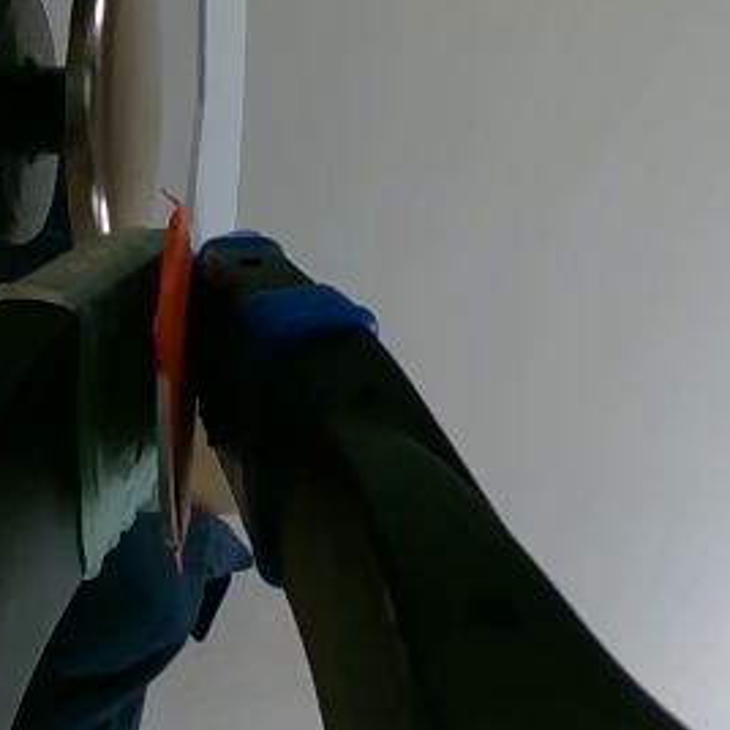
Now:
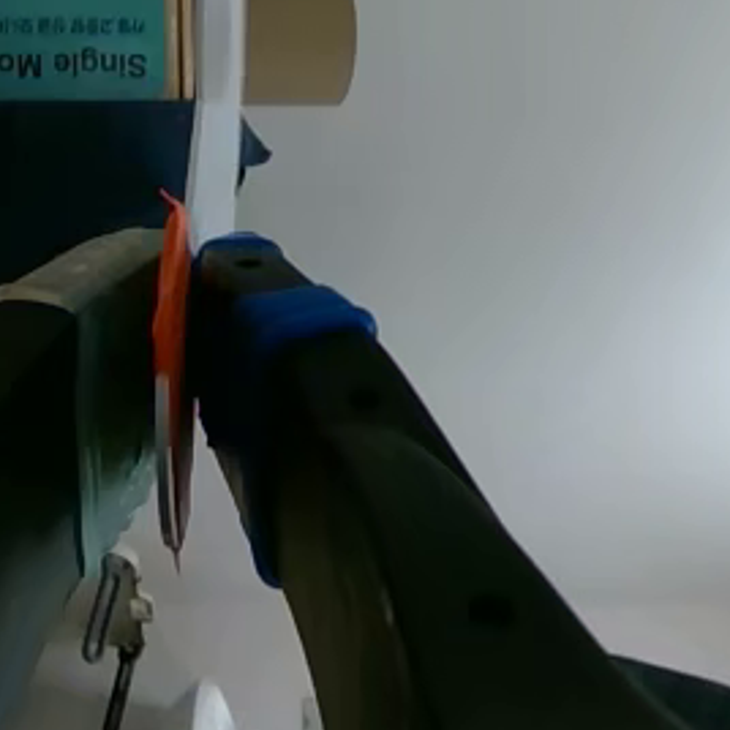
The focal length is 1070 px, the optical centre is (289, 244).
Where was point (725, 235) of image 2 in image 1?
[723, 632]
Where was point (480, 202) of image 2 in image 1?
hidden
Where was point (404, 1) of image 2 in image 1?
hidden
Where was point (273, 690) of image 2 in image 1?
out of view
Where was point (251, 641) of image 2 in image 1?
out of view
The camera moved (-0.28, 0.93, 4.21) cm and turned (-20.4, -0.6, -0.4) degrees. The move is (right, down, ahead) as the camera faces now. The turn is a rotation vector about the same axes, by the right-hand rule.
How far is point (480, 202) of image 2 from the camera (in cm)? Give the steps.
In image 1: hidden, so can't triangulate
Depth by eye ≈ 130.8 cm
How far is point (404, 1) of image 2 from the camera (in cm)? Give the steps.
In image 1: hidden, so can't triangulate
Depth by eye ≈ 107.5 cm
